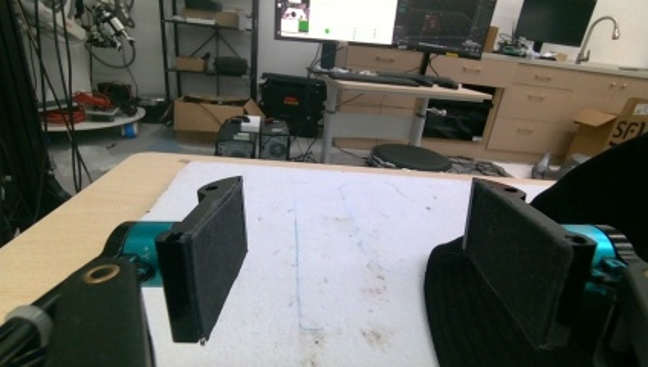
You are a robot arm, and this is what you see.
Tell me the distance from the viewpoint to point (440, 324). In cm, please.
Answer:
20.5 centimeters
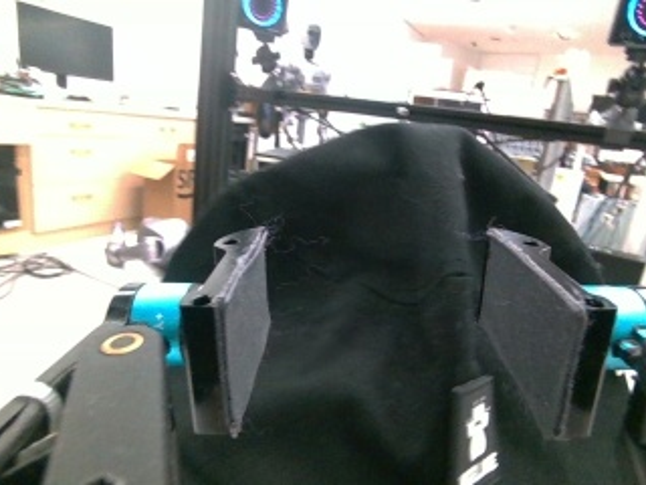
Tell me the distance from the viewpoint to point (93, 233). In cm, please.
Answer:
300.9 centimeters
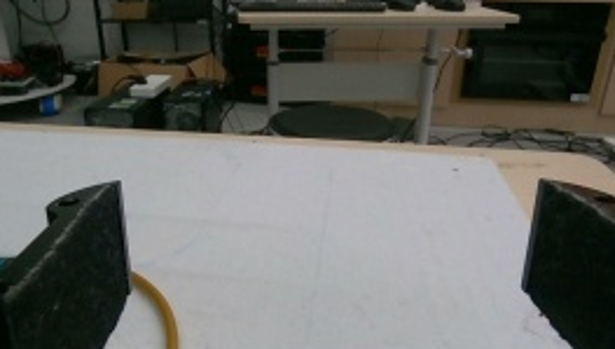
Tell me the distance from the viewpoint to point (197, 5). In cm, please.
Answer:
315.4 centimeters
